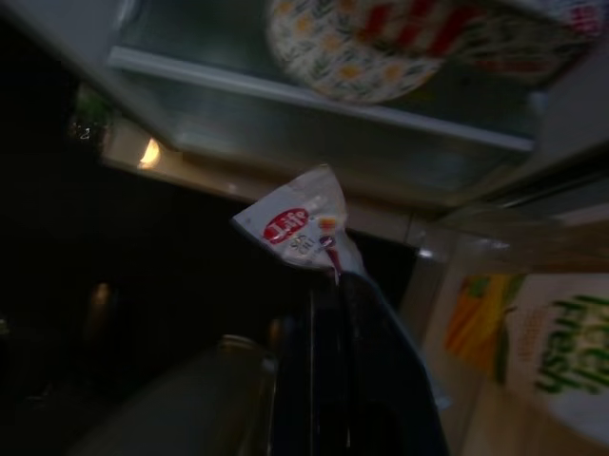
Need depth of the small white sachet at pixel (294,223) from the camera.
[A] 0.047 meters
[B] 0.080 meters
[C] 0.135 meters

C

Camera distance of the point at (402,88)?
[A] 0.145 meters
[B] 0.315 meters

B

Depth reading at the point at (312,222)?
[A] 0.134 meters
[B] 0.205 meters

A

